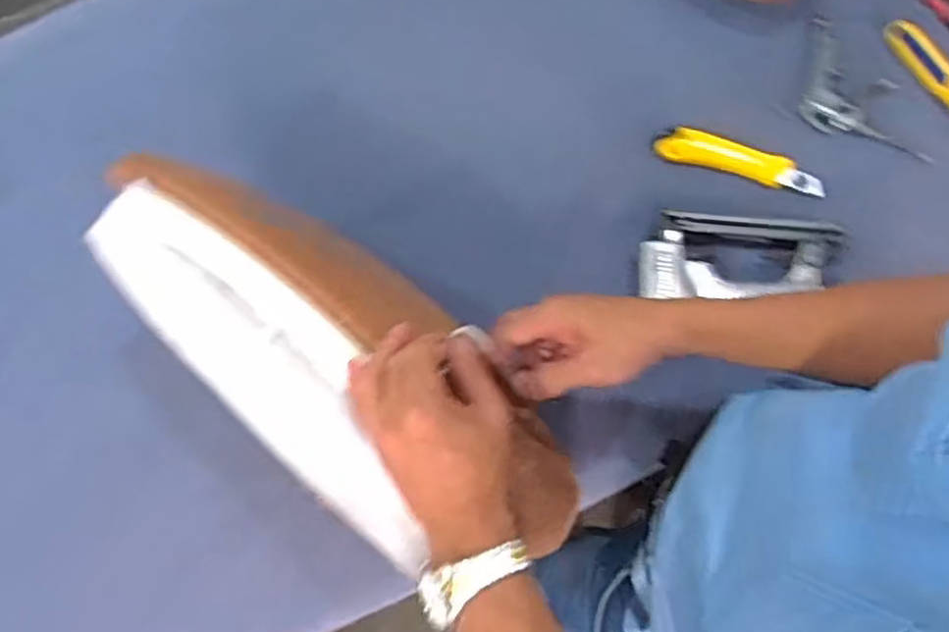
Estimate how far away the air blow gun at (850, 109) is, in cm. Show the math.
Opposite edges: (811, 48), (931, 160)
Physical span: about 17.0 cm
Apparent span = sqrt((931 - 811)^2 + (160 - 48)^2) = 164 px
Focal length: about 730 px
Distance = focal length * physical span / apparent span = 730 * 17.0 / 164 = 75.7 cm
